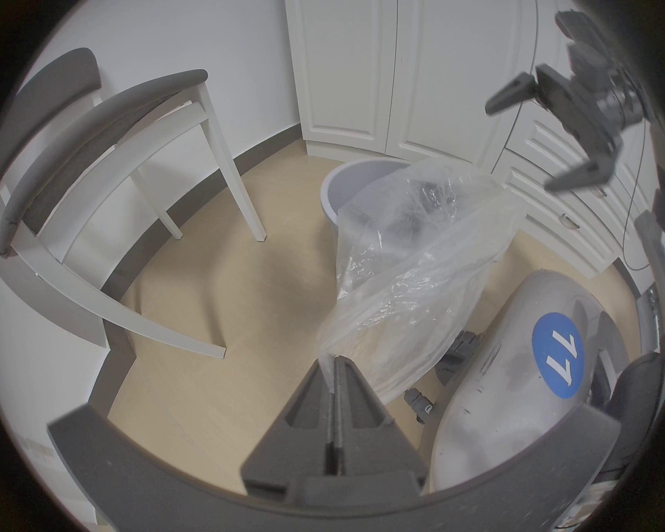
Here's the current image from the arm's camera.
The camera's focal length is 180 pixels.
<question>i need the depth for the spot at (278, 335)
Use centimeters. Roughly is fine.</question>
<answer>The spot at (278, 335) sits about 37 cm away.</answer>
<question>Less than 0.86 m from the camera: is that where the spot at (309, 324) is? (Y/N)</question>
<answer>Y</answer>
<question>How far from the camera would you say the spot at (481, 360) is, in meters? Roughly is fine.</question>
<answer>0.13 m from the camera.</answer>
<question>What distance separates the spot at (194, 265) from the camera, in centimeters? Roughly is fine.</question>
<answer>I'd estimate 47 cm.</answer>
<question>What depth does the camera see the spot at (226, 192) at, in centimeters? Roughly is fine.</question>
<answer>I'd say 68 cm.</answer>
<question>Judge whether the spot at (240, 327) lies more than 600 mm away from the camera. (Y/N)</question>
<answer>N</answer>
